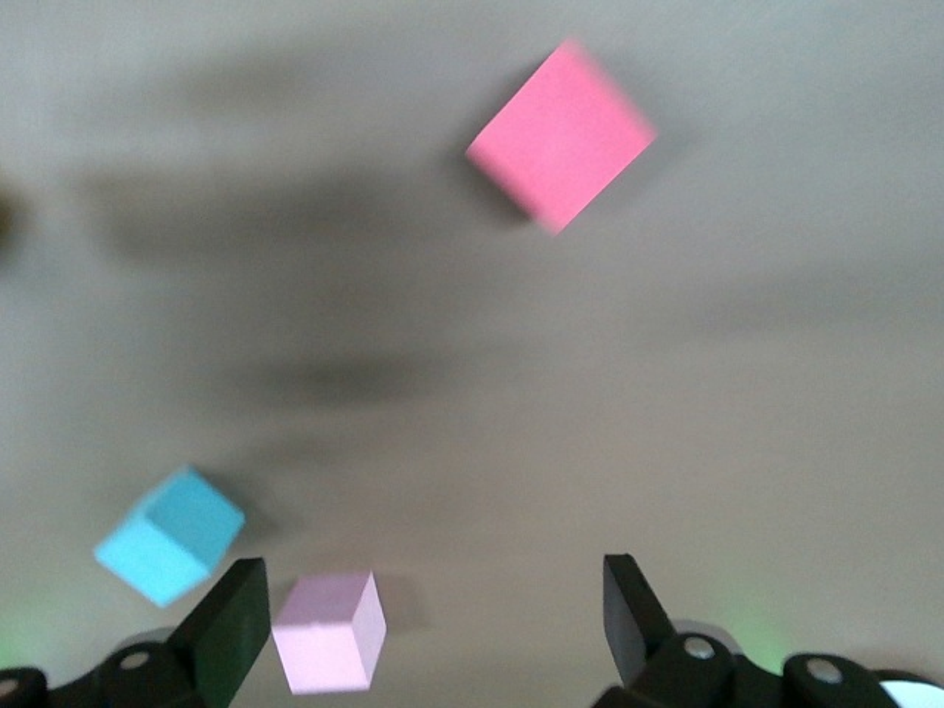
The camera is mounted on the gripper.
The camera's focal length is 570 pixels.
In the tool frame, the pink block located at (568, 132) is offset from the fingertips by 5.4 cm to the right, 14.9 cm up and 11.1 cm forward.
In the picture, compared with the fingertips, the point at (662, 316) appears higher.
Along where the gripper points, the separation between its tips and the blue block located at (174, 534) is 21.1 cm.
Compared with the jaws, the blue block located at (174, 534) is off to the left.
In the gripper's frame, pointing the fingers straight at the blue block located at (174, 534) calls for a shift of 19.0 cm to the left and 8.5 cm down.
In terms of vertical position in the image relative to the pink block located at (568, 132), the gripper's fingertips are further down.
